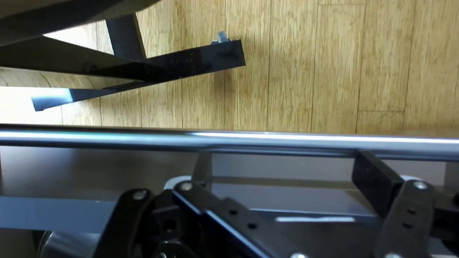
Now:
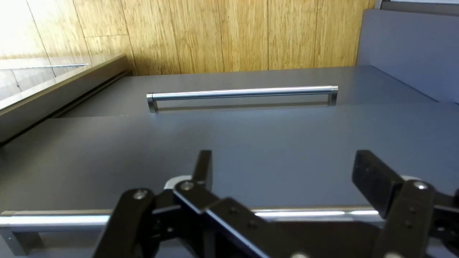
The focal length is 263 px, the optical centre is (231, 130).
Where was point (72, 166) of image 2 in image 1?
out of view
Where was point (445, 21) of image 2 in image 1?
hidden
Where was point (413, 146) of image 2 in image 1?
out of view
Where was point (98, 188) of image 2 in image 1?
out of view
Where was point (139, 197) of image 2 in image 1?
on the gripper
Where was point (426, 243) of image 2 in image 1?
on the gripper
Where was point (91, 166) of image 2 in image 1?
out of view
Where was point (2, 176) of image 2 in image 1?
out of view
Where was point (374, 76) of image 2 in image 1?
hidden
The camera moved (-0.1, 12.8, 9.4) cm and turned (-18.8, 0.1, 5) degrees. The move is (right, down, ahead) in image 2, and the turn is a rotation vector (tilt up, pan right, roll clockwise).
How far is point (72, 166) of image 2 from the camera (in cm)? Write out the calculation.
Match in image 1: out of view, so can't triangulate
Depth by eye: about 34.4 cm
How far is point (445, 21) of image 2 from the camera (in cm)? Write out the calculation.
Match in image 1: hidden, so can't triangulate
Depth by eye: about 44.0 cm
